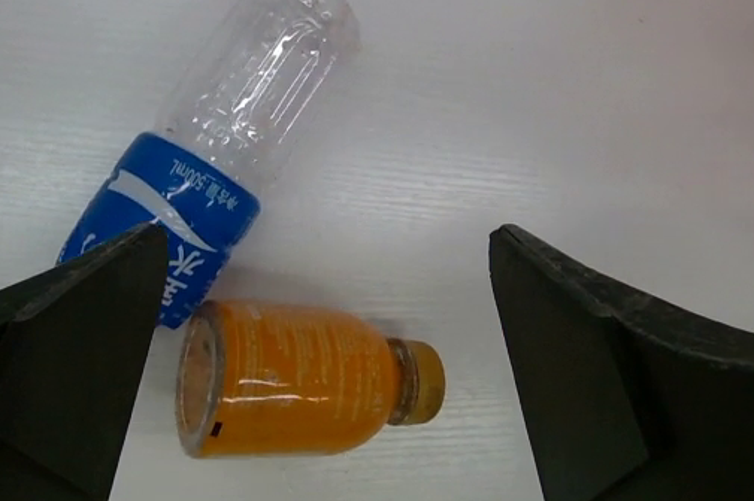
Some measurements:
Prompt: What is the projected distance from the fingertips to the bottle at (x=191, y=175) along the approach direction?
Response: About 6.1 cm.

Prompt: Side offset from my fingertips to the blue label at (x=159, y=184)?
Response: From here, 6.9 cm left.

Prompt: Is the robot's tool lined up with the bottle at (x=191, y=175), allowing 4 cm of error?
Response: no

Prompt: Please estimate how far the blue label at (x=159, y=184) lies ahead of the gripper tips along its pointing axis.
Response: The blue label at (x=159, y=184) is 5.8 cm ahead.

